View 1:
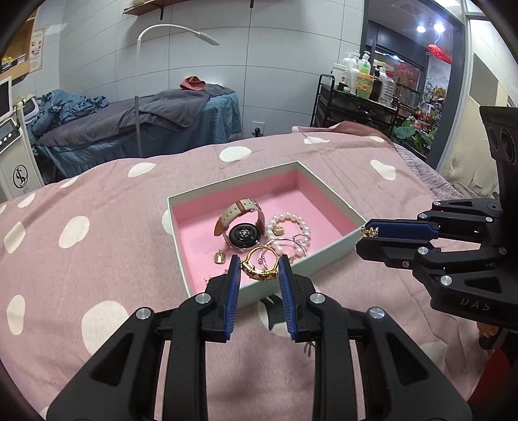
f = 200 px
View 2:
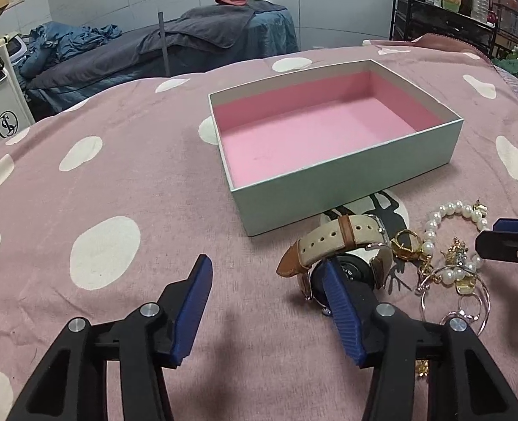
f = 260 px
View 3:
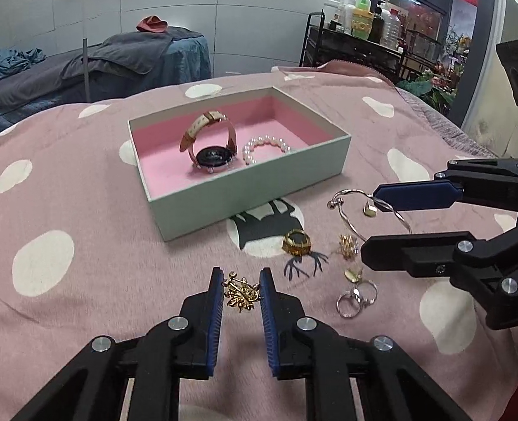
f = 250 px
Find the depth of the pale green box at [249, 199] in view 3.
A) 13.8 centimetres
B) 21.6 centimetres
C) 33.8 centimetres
B
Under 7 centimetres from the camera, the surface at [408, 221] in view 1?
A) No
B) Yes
A
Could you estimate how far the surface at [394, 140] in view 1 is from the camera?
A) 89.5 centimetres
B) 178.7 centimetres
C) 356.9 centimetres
B
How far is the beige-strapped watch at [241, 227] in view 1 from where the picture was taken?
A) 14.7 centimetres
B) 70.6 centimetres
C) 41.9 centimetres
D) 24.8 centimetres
D
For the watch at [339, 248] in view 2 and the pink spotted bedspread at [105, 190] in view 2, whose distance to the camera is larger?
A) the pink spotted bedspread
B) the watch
A
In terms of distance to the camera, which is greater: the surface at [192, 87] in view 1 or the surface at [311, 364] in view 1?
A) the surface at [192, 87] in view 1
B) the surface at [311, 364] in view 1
A
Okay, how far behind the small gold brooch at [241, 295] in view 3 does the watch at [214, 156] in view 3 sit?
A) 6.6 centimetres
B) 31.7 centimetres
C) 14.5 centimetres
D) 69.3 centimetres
C
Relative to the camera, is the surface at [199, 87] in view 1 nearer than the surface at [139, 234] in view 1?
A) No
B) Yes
A
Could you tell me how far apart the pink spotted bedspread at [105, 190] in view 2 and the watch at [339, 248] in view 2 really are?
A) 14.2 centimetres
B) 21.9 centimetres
B
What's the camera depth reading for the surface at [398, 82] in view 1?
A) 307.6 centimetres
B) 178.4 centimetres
A
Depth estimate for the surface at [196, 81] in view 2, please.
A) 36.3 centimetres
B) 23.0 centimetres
A
